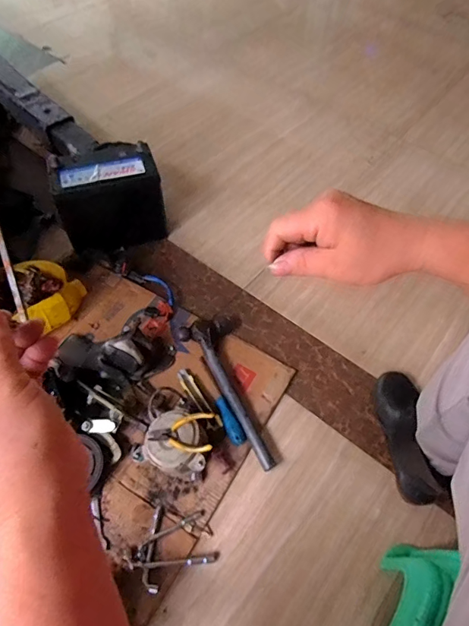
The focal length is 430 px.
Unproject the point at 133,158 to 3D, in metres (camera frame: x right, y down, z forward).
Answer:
(-0.230, -0.353, 0.989)

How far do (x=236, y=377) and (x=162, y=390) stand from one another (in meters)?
0.154

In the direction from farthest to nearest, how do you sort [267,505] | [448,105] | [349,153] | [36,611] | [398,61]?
[398,61] → [448,105] → [349,153] → [267,505] → [36,611]

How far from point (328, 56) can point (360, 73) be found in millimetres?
219

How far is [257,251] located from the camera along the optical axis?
1105 millimetres

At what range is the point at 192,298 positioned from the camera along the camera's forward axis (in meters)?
1.020

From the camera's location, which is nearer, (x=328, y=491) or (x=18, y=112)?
(x=328, y=491)

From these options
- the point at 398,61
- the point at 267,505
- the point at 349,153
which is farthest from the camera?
the point at 398,61

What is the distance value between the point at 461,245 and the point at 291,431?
575mm

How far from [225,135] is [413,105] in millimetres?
710

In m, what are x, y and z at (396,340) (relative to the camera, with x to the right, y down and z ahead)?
(0.360, 0.061, 0.959)

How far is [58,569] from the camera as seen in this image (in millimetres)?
214

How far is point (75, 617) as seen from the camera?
0.215 m

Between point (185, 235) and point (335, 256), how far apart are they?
0.848 m

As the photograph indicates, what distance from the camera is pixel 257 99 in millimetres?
1543

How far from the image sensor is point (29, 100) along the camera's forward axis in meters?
1.302

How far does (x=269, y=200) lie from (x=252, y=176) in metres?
0.121

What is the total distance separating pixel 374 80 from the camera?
1669mm

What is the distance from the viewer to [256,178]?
4.207 feet

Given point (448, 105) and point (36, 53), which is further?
point (36, 53)

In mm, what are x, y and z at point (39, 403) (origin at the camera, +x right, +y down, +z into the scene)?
(-105, 48, 232)

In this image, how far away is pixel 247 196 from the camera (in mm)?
1243

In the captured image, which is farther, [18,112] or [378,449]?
[18,112]
